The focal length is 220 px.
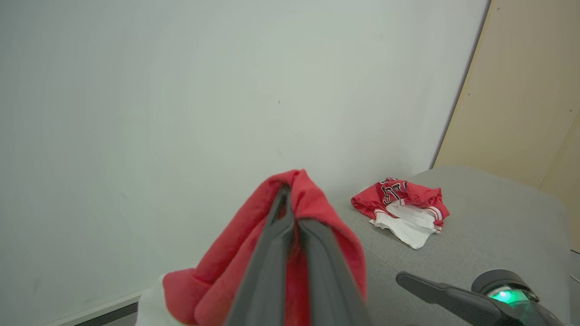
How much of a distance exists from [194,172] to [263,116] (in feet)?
0.823

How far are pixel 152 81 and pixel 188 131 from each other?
0.129 meters

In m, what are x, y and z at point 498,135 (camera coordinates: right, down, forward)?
(1.233, -0.223, 1.256)

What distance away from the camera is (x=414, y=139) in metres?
1.307

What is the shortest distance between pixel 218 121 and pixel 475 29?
166.7 centimetres

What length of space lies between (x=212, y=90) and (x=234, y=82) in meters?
0.062

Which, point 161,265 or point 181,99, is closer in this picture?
point 181,99

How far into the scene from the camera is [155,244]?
59.2 centimetres

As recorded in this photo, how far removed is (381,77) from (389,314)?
2.796 ft

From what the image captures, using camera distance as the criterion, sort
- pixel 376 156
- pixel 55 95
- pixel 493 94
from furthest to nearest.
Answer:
pixel 493 94 → pixel 376 156 → pixel 55 95

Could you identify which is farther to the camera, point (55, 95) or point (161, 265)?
point (161, 265)

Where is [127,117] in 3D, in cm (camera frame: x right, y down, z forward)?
(-34.4, -11.8, 45.6)

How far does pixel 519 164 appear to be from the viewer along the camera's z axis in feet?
3.925

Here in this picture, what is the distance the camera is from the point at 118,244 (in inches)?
21.01

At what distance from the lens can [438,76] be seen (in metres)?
1.198

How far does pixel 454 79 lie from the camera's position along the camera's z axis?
1313 millimetres

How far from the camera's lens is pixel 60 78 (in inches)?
14.67

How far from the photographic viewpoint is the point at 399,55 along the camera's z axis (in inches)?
36.60

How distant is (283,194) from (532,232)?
804mm

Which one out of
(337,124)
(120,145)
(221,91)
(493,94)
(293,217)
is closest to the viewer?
(293,217)

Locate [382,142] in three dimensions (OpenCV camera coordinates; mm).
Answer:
(460, -151, 1099)

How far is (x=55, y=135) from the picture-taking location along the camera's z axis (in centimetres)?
39.4

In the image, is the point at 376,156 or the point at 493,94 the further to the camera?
the point at 493,94
